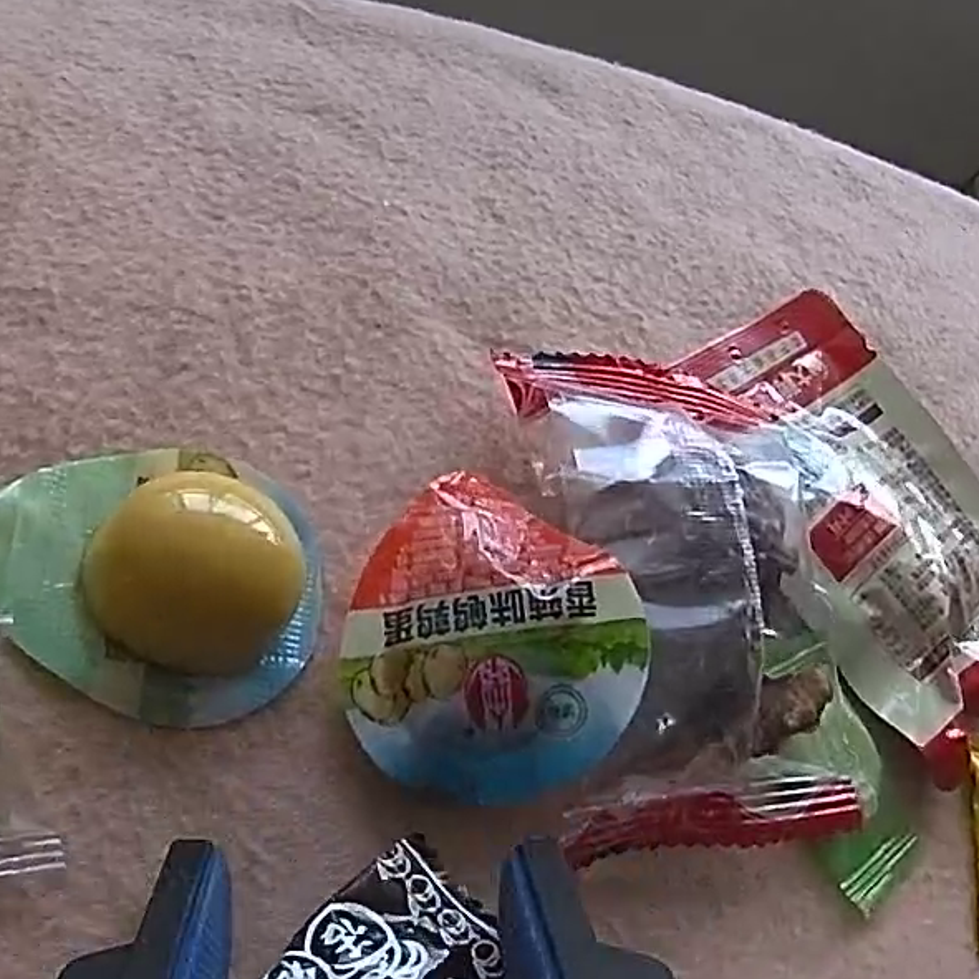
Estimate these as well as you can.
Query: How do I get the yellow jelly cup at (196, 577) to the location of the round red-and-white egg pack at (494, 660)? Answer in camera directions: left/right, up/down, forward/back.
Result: right by 3.8 centimeters; down by 1.1 centimeters; forward by 0.4 centimeters
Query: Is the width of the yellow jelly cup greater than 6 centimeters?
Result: no
